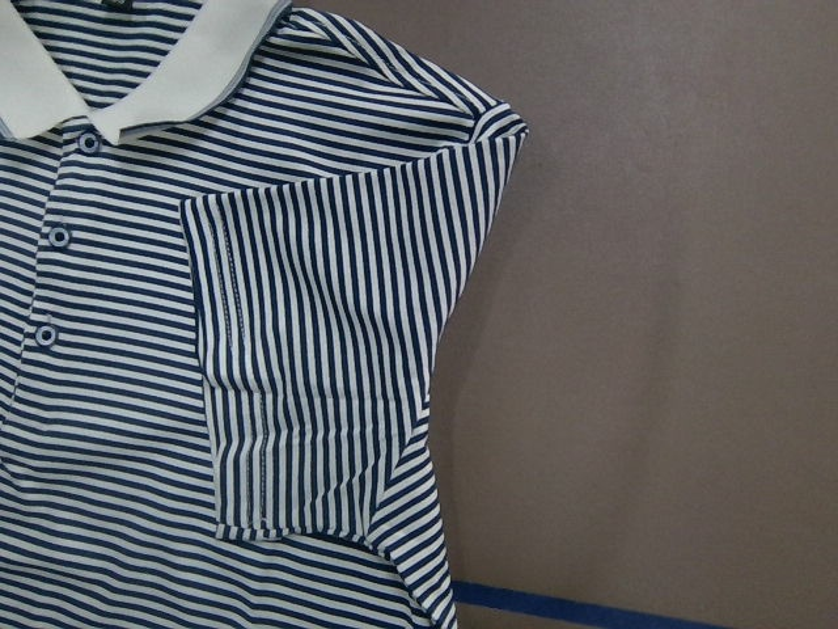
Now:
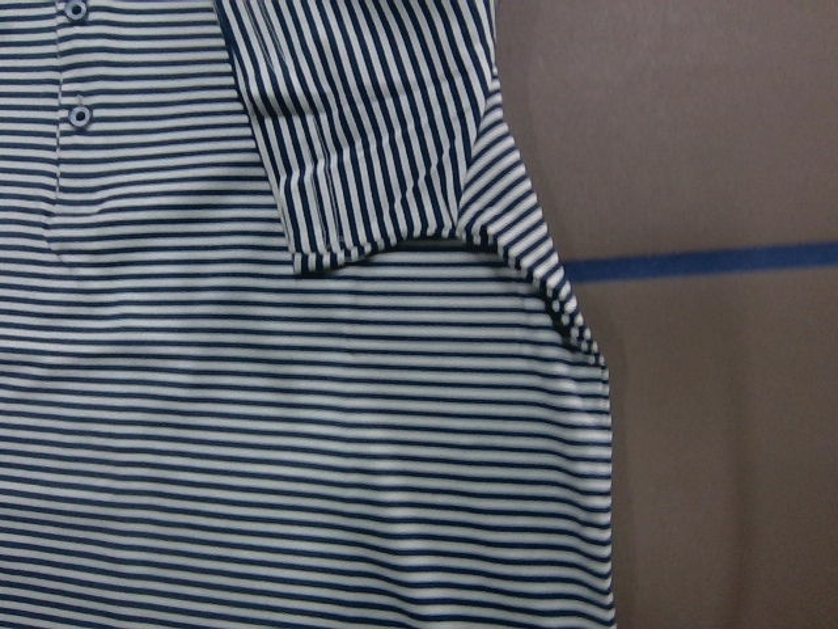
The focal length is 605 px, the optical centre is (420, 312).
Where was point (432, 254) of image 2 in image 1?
[342, 548]
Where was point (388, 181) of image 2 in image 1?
[314, 475]
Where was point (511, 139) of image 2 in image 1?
[427, 470]
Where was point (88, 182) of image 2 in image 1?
[42, 399]
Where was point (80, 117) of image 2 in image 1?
[46, 336]
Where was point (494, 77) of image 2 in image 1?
[424, 410]
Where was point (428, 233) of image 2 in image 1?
[340, 535]
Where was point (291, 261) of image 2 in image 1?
[215, 524]
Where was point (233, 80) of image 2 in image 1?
[194, 343]
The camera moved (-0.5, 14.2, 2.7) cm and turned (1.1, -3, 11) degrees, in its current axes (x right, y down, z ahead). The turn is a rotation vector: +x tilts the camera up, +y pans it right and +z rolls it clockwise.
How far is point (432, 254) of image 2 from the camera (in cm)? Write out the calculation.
Match in image 1: (342, 548)
Lens distortion: small
Without the rotation = (342, 548) rotated by (-1.1, 3, -11) degrees = (421, 568)
Disparity in y = 568 - 254 = 314 px
Pixels from centre = 568 - 312 = 256 px
Depth = (focal length · move down - pixels from centre · move ahead) / disparity = (605 · 14.2 - 256 · 2.7) / 314 = (8591 - 691.2) / 314 = 7899.8 / 314 = 25.2 cm
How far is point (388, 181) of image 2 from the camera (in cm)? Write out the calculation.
Match in image 1: (314, 475)
Lens distortion: small
Without the rotation = (314, 475) rotated by (-1.1, 3, -11) degrees = (380, 501)
Disparity in y = 501 - 181 = 320 px
Pixels from centre = 501 - 312 = 189 px
Depth = (focal length · move down - pixels from centre · move ahead) / disparity = (605 · 14.2 - 189 · 2.7) / 320 = (8591 - 510.3) / 320 = 8080.7 / 320 = 25.3 cm
